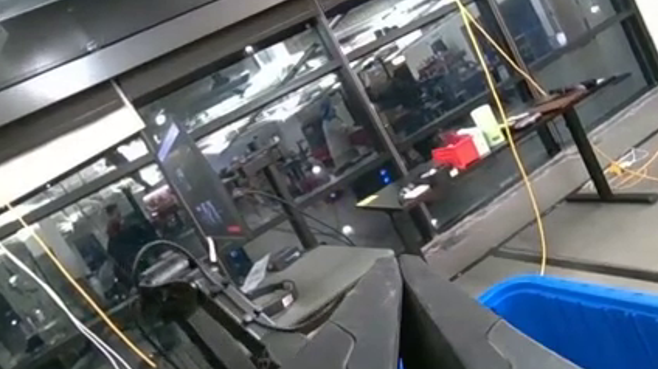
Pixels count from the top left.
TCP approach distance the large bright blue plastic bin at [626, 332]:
10.9 in
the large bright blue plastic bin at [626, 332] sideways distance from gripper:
Right: 9.1 in
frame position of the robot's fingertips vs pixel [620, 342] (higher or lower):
Higher
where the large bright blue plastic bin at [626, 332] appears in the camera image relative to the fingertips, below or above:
Below
